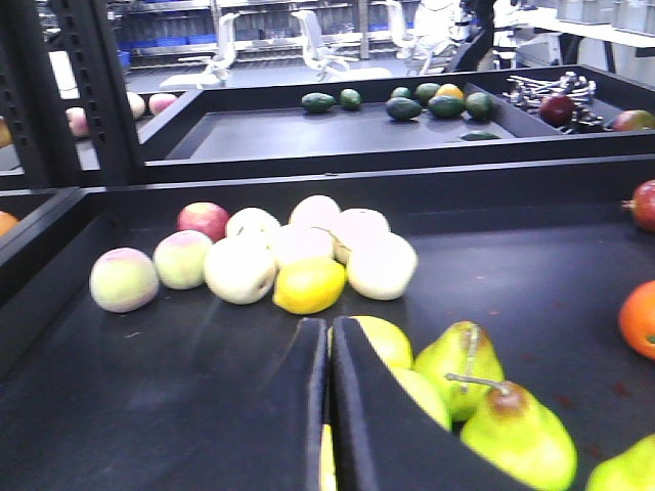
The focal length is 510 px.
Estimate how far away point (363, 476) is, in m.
0.06
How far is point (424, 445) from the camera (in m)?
0.07
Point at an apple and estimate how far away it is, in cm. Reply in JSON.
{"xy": [124, 281], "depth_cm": 60.8}
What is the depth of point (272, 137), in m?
1.31
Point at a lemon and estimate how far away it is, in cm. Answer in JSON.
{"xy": [310, 283], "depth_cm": 57.8}
